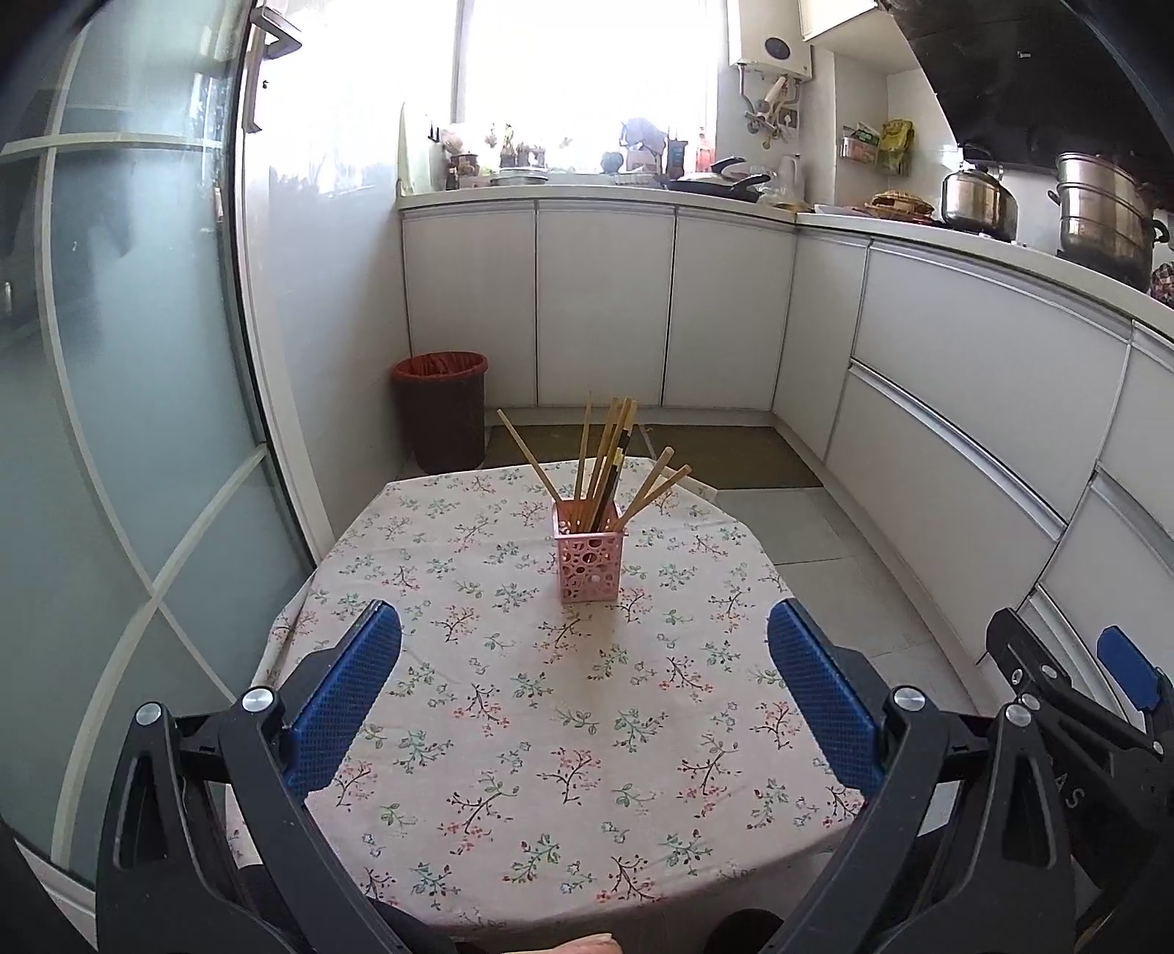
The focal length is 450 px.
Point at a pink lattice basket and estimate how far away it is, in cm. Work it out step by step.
Pixel: (588, 558)
Edge pixels: (557, 552), (622, 549)
Size in pixels = sqrt((622 - 557)^2 + (552 - 549)^2) = 65 px
True size ≈ 6.9 cm
Depth = focal length * true size / size in pixels = 450 * 6.9 / 65 = 47.8 cm
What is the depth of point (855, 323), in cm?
95.4
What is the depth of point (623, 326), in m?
1.315
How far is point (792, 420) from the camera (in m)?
1.356
